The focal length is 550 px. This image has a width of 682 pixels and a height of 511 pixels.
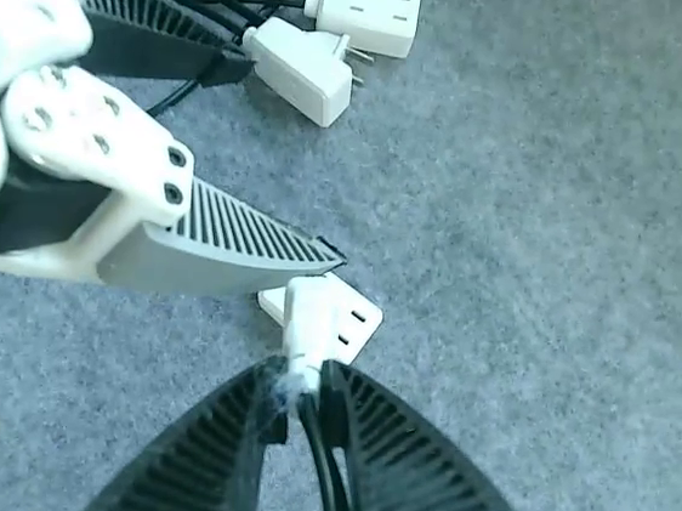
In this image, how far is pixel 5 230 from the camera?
0.101m

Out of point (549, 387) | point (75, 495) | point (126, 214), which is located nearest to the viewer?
point (126, 214)

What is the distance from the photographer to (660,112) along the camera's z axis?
0.292 meters

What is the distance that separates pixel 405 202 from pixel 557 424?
0.400 feet

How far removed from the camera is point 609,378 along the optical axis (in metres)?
0.253

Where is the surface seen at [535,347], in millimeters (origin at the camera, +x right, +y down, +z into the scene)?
(90, 43, 252)

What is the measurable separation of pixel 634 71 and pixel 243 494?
0.303m

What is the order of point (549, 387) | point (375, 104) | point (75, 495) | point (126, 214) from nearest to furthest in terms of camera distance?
point (126, 214) < point (75, 495) < point (549, 387) < point (375, 104)

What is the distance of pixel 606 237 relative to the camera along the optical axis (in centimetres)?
27.1

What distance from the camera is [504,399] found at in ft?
0.802

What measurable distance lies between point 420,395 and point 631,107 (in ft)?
0.620

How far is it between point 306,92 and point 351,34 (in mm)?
40

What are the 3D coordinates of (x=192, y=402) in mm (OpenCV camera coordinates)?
(-63, 62, 230)

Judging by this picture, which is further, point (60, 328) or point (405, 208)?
point (405, 208)

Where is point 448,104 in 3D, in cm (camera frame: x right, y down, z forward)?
(5.4, -7.6, 27.9)

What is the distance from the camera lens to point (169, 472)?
88 mm

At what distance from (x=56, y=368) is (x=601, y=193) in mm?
265

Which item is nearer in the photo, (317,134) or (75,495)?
(75,495)

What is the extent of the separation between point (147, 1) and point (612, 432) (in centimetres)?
24.8

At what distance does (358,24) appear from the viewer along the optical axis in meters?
0.261

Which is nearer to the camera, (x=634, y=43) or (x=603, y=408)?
(x=603, y=408)

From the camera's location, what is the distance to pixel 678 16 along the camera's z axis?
0.305 m

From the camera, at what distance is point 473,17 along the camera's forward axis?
0.292 meters
